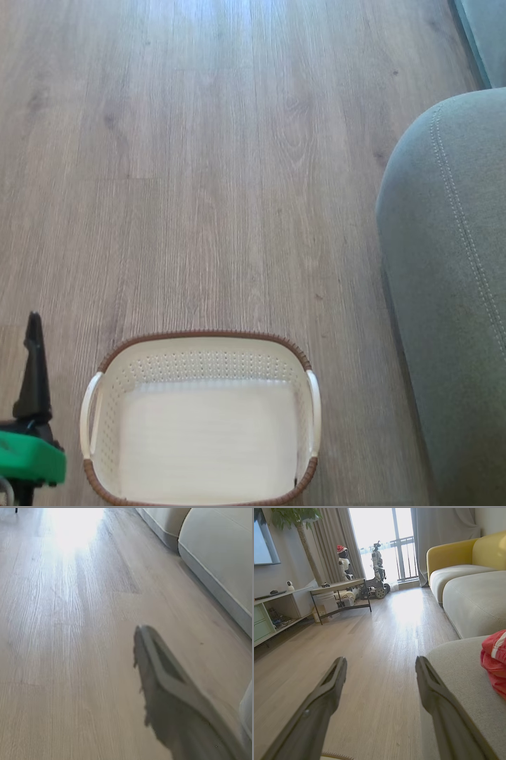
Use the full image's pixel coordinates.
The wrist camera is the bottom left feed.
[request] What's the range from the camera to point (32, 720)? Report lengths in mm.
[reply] Close to 765 millimetres.
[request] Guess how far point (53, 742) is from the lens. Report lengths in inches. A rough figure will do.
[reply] I'd say 29 inches.
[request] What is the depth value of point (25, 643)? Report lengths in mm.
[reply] That's 1000 millimetres.
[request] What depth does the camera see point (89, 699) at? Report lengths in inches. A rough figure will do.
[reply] Depth: 34 inches.
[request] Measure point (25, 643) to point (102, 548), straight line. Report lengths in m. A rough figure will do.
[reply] About 1.03 metres, straight-line.
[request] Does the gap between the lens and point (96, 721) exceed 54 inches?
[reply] No
